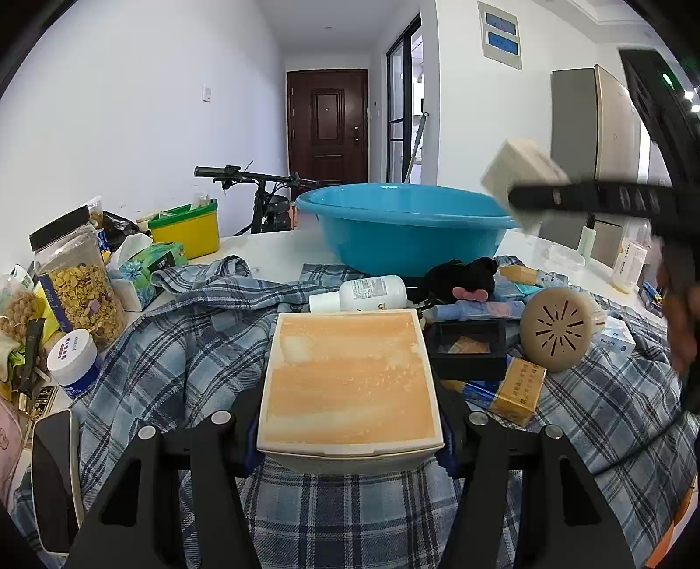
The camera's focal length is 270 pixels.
Not the pixel distance, the real one: how far is the spot at pixel (529, 112) from the spot at pixel (243, 417) (metres)? 2.14
Camera-to-spot at pixel (529, 112) range (metres)? 1.20
Camera distance of the spot at pixel (334, 166) (metres)? 3.84
Identify the one closer to the camera: the spot at pixel (310, 147) or the spot at pixel (293, 363). spot at pixel (293, 363)
Could you estimate how far the spot at pixel (243, 417) is from the camera (metres)? 0.08
How far off is the spot at pixel (383, 124) from the spot at pixel (515, 360) (metres)? 3.41
